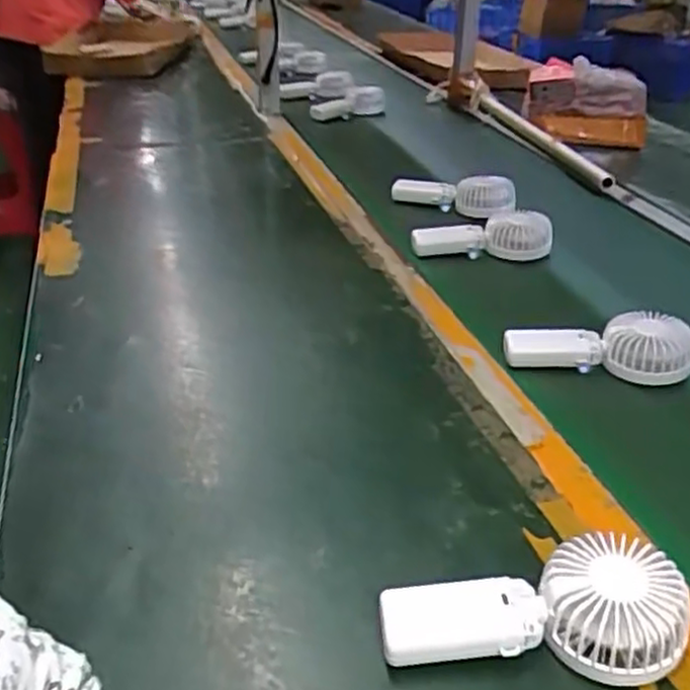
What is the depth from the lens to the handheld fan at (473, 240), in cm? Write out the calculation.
Edge pixels: (410, 236), (553, 236)
Physical size across the view: about 19.4 cm
Size in pixels = 553 - 410 = 143 px
Focal length: about 730 px
Depth = focal length * physical size / size in pixels = 730 * 19.4 / 143 = 99.0 cm
